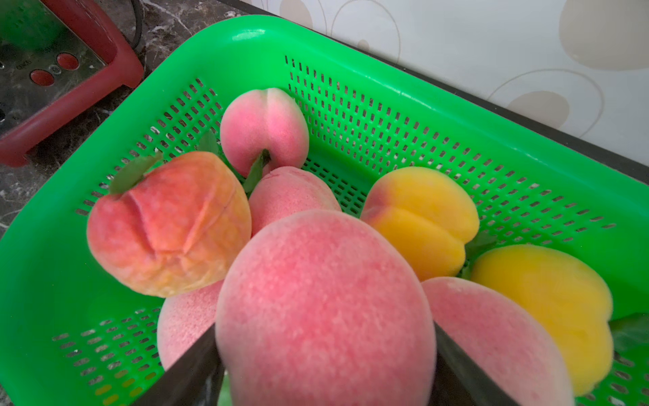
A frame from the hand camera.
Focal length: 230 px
Query: Does the basket at (79,353) lie closer than 30 centimetres to the tips of the claw?
Result: Yes.
